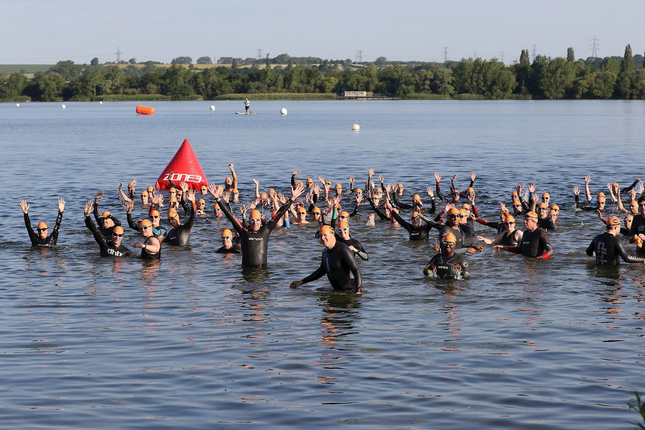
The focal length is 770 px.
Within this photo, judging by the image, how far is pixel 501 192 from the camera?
3325 cm

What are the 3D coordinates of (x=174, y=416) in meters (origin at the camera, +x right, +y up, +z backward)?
(-1.82, -2.47, -9.40)

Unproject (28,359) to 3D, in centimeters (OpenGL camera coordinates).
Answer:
(-448, -219, -1168)

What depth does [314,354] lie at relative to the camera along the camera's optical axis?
38.5 feet

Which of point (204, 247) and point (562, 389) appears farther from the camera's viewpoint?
point (204, 247)

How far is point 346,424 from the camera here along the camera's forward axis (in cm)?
914

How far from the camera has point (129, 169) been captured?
4531 cm

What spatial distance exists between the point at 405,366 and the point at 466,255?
8985 mm

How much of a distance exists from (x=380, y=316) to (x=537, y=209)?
8.86 meters

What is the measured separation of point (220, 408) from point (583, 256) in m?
12.5

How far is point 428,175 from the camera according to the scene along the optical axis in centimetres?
4044

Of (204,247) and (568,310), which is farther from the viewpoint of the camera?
(204,247)

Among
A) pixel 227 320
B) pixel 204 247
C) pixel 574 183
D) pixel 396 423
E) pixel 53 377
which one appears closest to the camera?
pixel 396 423

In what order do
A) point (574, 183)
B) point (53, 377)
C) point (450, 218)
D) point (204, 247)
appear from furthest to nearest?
point (574, 183) → point (204, 247) → point (450, 218) → point (53, 377)

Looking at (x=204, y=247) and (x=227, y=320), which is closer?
(x=227, y=320)

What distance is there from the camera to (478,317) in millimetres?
13727

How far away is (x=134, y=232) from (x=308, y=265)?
25.5ft

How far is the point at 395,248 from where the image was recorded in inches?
825

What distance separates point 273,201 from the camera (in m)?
20.9

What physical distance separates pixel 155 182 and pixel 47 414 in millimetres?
29573

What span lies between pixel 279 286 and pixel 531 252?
20.8 feet

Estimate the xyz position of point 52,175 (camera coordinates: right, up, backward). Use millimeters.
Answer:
(-14636, 2122, -41500)

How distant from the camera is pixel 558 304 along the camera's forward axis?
14.6 metres
